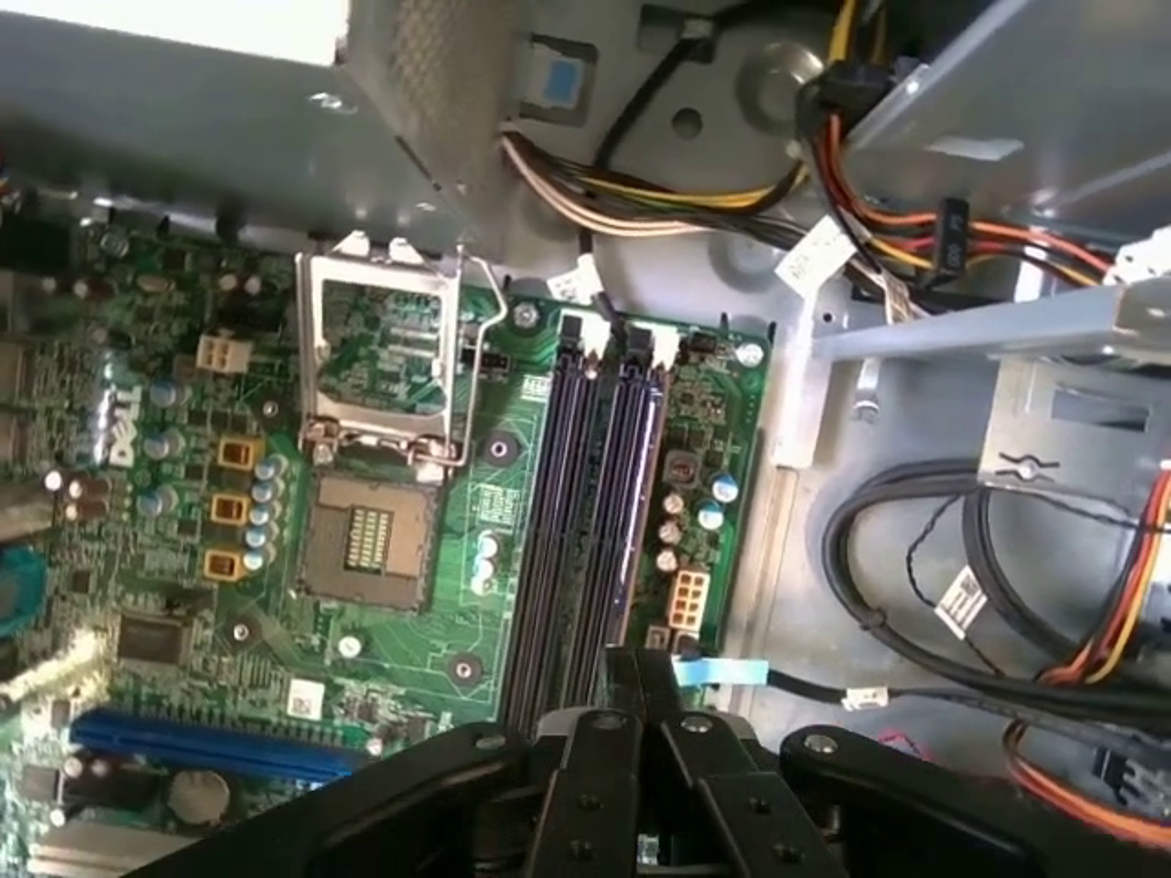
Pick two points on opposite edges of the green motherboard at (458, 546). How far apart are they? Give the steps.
True size: about 23.0 cm
Endpoints: (33, 546), (738, 546)
Apparent size = 738 - 33 = 705 px
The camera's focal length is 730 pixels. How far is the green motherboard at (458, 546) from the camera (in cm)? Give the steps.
Distance = focal length * true size / apparent size = 730 * 23.0 / 705 = 23.8 cm
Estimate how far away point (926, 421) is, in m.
0.245
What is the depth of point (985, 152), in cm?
17.2
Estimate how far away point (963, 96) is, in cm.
14.5
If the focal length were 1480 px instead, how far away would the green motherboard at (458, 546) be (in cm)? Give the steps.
Distance = focal length * true size / apparent size = 1480 * 23.0 / 705 = 48.3 cm
